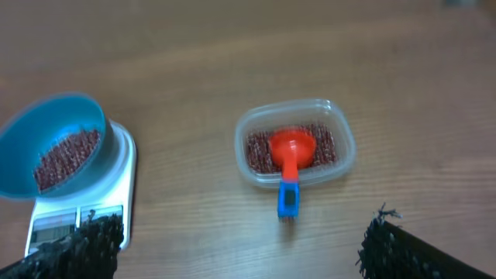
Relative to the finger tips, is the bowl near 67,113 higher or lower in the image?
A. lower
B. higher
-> B. higher
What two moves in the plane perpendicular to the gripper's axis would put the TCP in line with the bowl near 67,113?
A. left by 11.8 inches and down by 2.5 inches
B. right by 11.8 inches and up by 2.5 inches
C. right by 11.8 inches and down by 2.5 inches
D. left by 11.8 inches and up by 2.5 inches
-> A. left by 11.8 inches and down by 2.5 inches
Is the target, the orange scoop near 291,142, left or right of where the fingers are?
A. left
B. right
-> B. right
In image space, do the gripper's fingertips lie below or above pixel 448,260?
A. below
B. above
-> B. above
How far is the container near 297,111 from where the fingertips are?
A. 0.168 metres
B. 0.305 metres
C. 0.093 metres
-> B. 0.305 metres
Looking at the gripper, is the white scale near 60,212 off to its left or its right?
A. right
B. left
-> B. left
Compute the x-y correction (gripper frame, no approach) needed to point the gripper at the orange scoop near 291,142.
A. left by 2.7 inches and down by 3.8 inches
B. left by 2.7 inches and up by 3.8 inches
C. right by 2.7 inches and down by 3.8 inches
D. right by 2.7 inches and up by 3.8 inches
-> C. right by 2.7 inches and down by 3.8 inches
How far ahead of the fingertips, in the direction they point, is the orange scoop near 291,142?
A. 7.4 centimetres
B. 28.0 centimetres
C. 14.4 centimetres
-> B. 28.0 centimetres
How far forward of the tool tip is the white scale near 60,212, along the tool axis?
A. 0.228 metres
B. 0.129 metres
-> A. 0.228 metres
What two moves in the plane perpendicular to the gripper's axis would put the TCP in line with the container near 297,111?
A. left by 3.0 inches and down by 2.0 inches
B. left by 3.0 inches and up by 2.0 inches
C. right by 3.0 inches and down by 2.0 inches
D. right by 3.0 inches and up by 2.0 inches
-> C. right by 3.0 inches and down by 2.0 inches
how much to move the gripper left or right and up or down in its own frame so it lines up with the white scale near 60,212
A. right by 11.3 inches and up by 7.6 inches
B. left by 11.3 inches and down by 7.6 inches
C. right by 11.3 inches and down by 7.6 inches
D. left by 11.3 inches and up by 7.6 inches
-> B. left by 11.3 inches and down by 7.6 inches
